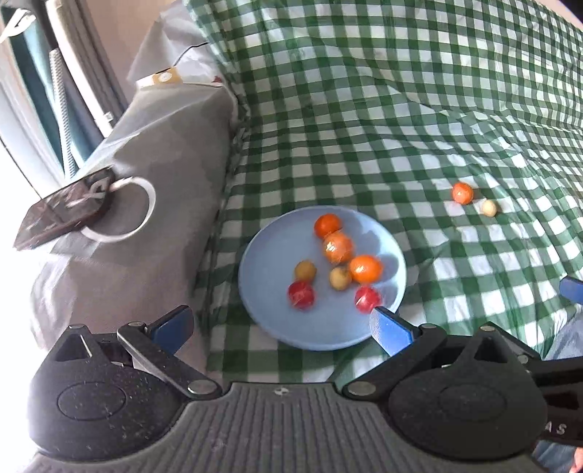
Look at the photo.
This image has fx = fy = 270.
Quick one: depth of the grey cushion at (x=139, y=164)?
10.8 in

Which one's nearer, the phone at (x=62, y=211) or the spot at (x=389, y=242)?
the phone at (x=62, y=211)

Give me the depth of the spot at (x=383, y=29).
17.4 in

How much is the distance from the spot at (x=374, y=65) to the phone at (x=62, y=211)?
24.9 in

whats closer to the camera the spot at (x=374, y=65) or the spot at (x=315, y=293)
the spot at (x=315, y=293)

Distance of the spot at (x=228, y=135) relative to the grey cushion at (x=139, y=164)?
9.7 in

In terms of distance to the camera, which is greater: the spot at (x=66, y=278) or the spot at (x=446, y=97)?
the spot at (x=446, y=97)

